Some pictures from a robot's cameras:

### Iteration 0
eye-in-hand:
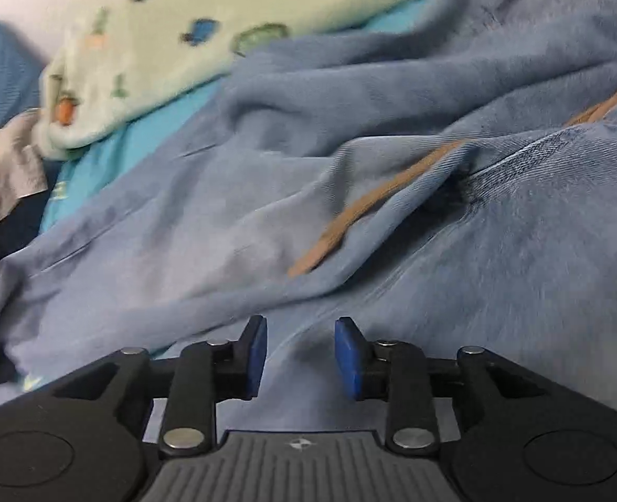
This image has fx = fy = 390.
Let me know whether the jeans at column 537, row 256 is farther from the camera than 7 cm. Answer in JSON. {"answer": true}

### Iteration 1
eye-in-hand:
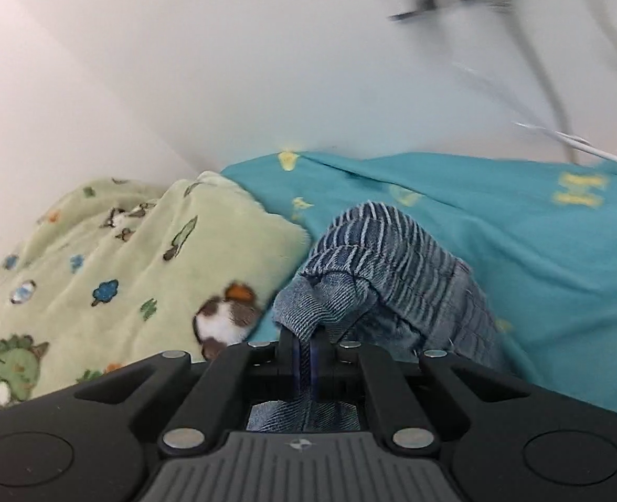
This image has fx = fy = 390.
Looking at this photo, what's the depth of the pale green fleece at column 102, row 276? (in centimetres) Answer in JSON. {"answer_cm": 60.2}
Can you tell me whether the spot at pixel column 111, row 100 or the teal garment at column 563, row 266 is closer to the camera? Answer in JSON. {"answer": "teal garment at column 563, row 266"}
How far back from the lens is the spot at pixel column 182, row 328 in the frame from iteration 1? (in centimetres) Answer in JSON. {"answer_cm": 44.8}
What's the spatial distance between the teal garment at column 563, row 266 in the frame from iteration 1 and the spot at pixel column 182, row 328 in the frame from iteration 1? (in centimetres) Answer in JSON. {"answer_cm": 40.4}
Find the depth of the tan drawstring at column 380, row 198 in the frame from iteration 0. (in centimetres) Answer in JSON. {"answer_cm": 20.5}
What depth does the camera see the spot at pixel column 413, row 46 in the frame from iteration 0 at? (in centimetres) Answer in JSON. {"answer_cm": 24.3}
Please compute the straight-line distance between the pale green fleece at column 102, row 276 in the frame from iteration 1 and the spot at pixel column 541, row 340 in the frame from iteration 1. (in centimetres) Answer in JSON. {"answer_cm": 63.2}
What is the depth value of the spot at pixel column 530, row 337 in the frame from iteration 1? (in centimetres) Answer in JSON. {"answer_cm": 25.0}
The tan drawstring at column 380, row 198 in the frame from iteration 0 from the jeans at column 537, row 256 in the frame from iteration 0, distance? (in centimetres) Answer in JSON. {"answer_cm": 8.8}
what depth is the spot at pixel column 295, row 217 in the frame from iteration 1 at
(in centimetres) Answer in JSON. {"answer_cm": 52.8}
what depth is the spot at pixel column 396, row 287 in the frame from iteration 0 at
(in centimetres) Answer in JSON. {"answer_cm": 18.0}
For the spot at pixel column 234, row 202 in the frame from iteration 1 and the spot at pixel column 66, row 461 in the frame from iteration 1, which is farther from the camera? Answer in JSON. {"answer": "spot at pixel column 234, row 202 in the frame from iteration 1"}
